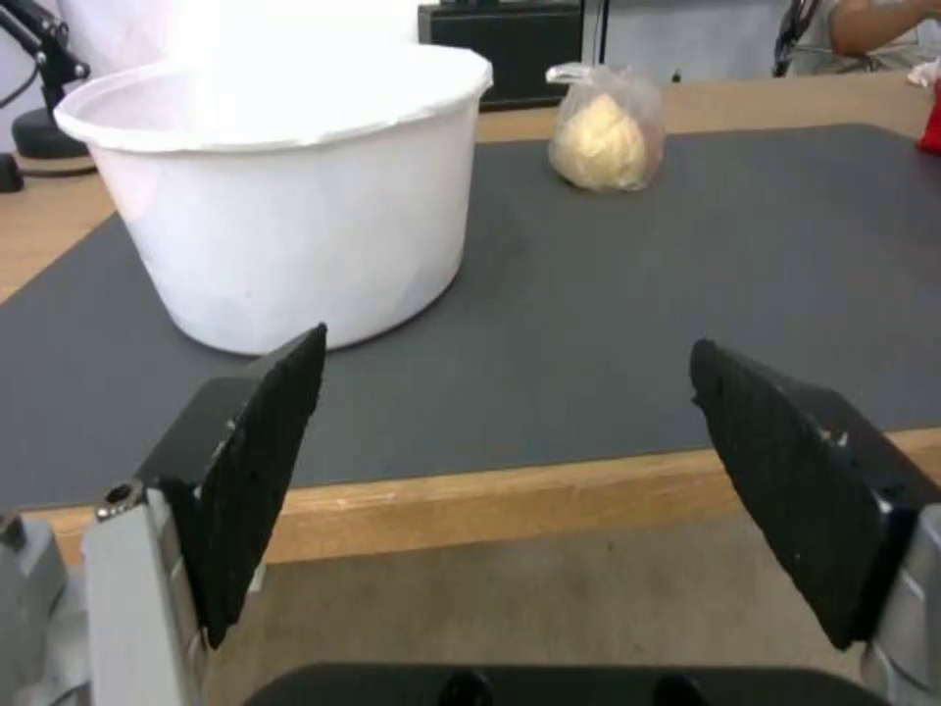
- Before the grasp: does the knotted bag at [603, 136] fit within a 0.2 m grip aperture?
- Yes.
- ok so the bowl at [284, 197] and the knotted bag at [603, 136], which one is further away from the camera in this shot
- The knotted bag.
